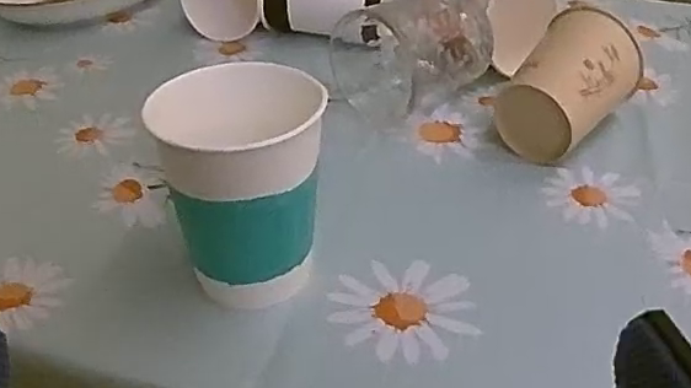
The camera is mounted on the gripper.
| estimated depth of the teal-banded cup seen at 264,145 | 0.280 m |
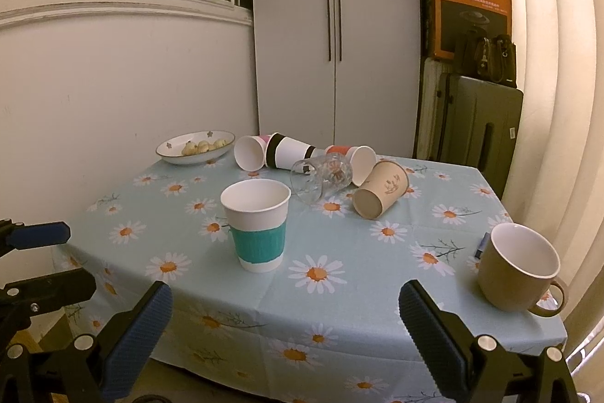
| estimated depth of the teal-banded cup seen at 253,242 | 0.297 m |
